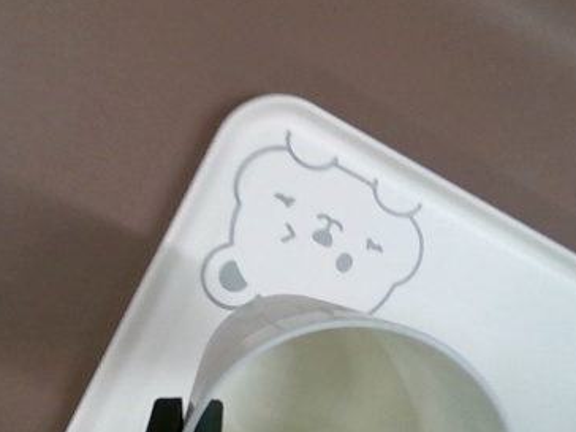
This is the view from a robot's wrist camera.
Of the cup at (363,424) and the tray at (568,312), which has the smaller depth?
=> the cup
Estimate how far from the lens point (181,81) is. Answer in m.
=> 0.285 meters
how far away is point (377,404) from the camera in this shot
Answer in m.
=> 0.206 meters
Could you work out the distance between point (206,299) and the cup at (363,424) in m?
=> 0.105 meters
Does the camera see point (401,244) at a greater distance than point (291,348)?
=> yep
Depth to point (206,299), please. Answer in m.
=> 0.284 meters
